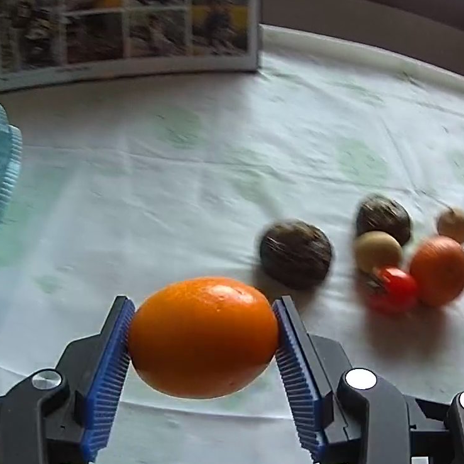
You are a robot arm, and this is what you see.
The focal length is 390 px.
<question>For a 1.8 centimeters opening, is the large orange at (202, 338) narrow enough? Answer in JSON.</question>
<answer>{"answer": false}</answer>
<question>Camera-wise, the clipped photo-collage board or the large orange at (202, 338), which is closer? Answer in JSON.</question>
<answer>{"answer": "large orange"}</answer>
